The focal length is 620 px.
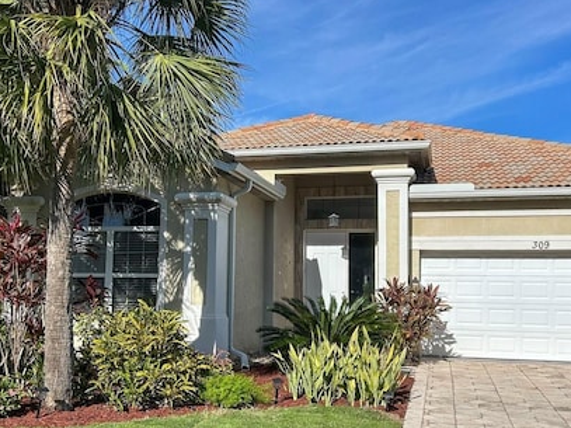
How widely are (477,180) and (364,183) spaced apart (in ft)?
8.23

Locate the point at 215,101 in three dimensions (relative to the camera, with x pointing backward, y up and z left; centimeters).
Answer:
(-699, 126, 79)

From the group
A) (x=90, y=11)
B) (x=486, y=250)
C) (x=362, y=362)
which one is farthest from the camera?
(x=486, y=250)

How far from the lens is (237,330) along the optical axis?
1124 centimetres

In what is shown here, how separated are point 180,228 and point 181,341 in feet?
10.1

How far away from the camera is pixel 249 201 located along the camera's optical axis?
1205 cm

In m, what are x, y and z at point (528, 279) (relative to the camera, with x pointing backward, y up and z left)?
(-12.91, -1.34, -4.88)

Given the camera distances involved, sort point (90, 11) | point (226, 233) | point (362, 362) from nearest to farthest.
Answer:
point (90, 11) → point (362, 362) → point (226, 233)

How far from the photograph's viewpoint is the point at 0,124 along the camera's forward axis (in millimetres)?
6514

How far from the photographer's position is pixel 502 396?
8893 millimetres

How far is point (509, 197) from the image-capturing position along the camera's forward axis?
12784mm

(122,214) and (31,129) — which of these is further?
(122,214)

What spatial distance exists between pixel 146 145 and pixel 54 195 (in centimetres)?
128

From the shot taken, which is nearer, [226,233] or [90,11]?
[90,11]

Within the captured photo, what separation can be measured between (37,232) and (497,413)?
20.7 ft

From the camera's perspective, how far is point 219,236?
10.1 metres

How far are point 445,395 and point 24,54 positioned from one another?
7011mm

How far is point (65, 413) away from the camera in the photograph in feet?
22.4

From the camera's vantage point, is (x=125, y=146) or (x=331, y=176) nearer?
(x=125, y=146)

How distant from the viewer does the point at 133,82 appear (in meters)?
7.30

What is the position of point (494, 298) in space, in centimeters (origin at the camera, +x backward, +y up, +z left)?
(-1308, -173, -427)

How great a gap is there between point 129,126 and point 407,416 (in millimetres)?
4675

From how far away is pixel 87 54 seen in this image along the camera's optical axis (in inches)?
250
